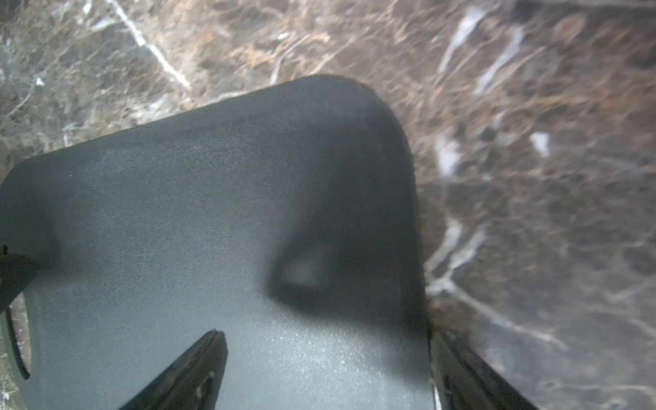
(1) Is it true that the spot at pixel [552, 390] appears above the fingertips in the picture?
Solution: no
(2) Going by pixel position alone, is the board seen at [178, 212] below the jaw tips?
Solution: no
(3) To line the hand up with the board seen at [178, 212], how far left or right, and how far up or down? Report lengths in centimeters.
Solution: left: 8 and up: 3
